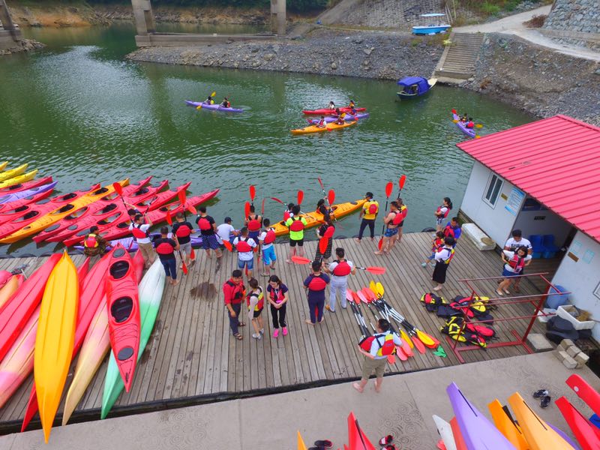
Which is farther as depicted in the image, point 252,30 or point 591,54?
point 252,30

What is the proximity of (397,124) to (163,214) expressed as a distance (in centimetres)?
2084

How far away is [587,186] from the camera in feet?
30.0

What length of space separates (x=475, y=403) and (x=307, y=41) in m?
50.6

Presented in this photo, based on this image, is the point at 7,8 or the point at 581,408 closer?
the point at 581,408

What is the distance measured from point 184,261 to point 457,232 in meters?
8.44

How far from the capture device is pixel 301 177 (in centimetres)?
2002

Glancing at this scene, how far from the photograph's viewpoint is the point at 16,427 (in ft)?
22.2

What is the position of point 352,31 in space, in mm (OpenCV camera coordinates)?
(7598, -27750, 48688)

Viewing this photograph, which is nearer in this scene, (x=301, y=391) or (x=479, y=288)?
(x=301, y=391)

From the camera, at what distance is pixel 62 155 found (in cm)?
2214

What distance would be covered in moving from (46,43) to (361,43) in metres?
51.1

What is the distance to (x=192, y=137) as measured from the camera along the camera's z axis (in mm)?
25125

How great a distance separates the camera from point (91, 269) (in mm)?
10492

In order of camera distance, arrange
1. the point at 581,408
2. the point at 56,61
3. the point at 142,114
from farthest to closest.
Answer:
the point at 56,61 → the point at 142,114 → the point at 581,408

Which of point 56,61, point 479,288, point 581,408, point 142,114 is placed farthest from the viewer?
point 56,61

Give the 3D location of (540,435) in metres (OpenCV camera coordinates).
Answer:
(3.84, 3.36, 5.42)

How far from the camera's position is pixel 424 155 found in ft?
75.2

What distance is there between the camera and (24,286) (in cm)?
949

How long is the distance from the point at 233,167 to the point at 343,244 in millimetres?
11273

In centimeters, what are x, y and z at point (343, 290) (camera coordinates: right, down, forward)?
(114, 171, 883)

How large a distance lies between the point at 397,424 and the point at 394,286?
4275 millimetres

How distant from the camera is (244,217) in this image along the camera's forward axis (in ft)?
54.2
